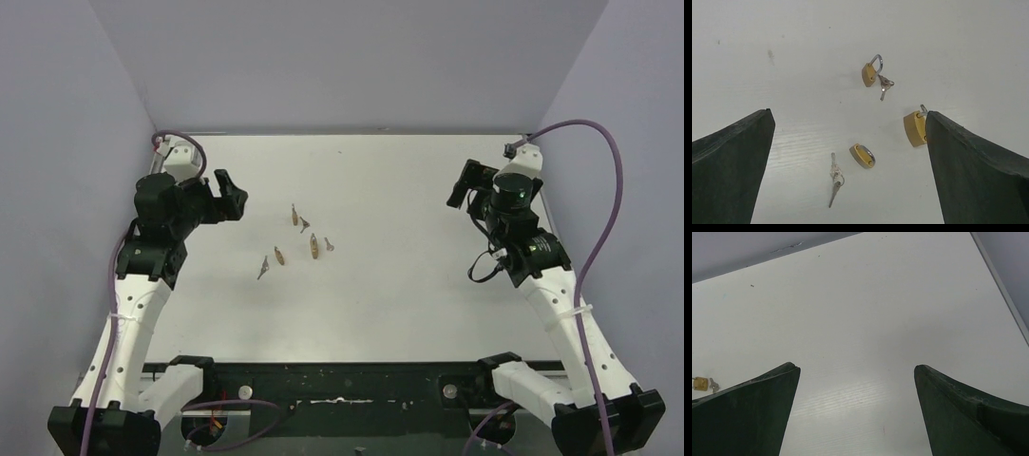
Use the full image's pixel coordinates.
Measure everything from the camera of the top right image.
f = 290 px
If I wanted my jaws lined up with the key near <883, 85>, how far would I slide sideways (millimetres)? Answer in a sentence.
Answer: Relative to the jaws, the side-to-side position of the key near <883, 85> is 41 mm to the right.
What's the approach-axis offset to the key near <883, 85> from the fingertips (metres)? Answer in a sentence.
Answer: Depth-wise, along the approach, the key near <883, 85> lies in front of the fingers by 0.203 m.
